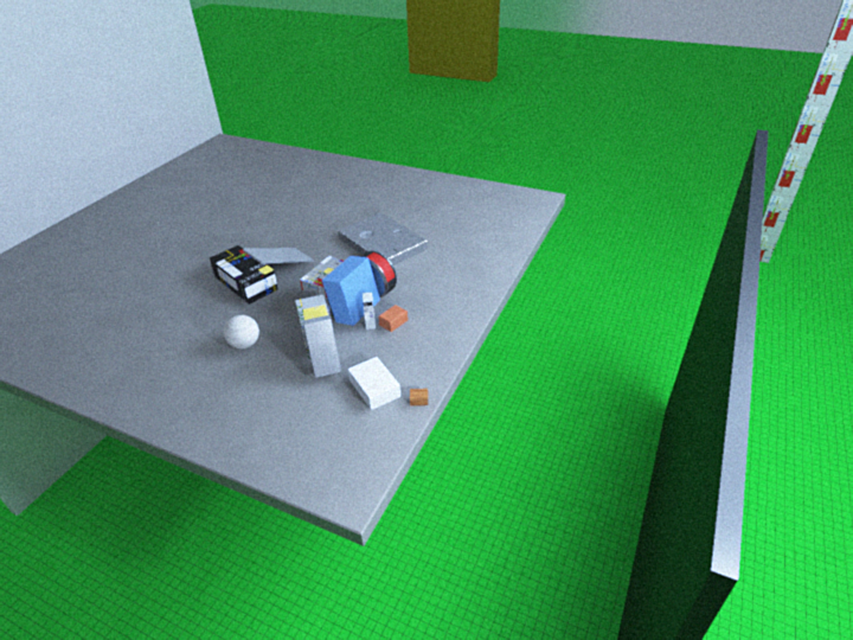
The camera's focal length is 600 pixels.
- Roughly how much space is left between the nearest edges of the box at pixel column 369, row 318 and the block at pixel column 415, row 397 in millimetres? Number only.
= 178
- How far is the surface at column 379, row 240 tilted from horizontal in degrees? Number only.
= 1
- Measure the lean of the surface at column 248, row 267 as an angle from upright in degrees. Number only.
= 90
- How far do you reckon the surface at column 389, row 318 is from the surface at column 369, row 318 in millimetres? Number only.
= 35
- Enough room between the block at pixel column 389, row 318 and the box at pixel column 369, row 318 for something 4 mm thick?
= Yes
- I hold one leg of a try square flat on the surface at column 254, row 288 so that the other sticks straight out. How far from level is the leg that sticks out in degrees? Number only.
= 0
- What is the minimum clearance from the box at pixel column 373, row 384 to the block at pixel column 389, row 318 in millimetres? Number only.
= 91
